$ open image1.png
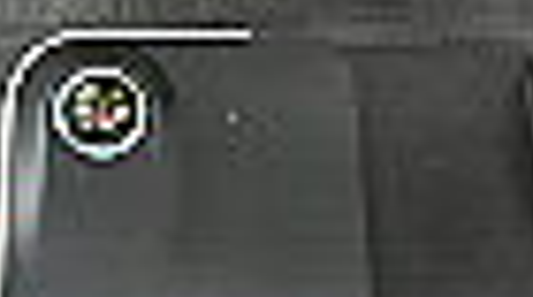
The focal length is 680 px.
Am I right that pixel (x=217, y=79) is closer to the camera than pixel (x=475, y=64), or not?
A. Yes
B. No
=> A
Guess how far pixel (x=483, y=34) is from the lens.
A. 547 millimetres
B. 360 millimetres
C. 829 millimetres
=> C
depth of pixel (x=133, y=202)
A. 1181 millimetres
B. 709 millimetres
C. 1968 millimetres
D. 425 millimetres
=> D
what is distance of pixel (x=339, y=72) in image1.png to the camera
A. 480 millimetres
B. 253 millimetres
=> A
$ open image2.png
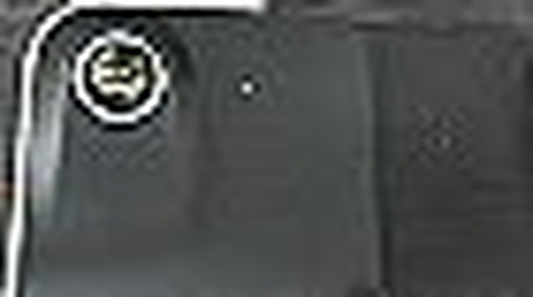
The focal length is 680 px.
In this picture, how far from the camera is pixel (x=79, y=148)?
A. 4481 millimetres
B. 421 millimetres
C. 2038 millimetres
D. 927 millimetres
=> B
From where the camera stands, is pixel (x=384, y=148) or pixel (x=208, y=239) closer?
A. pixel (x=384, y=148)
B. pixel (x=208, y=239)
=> B
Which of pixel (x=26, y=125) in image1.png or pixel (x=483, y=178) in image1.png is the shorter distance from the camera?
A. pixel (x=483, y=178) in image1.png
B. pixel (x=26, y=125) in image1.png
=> B
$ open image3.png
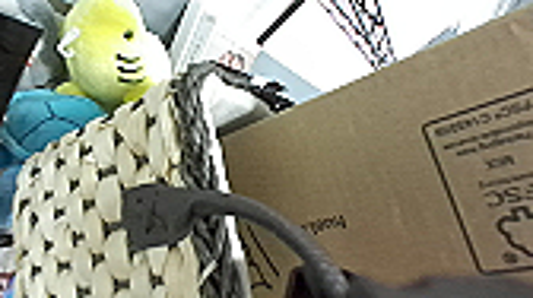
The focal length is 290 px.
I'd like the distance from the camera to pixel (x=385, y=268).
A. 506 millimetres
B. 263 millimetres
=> B
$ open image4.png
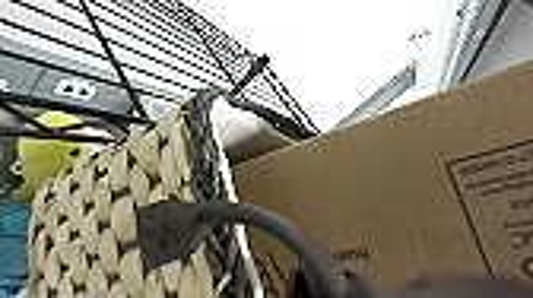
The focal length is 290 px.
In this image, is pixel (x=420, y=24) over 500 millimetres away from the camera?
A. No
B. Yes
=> B
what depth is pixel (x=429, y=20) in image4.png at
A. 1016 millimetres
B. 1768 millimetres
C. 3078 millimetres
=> A
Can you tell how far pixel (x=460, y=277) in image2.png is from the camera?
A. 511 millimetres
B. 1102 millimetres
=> A
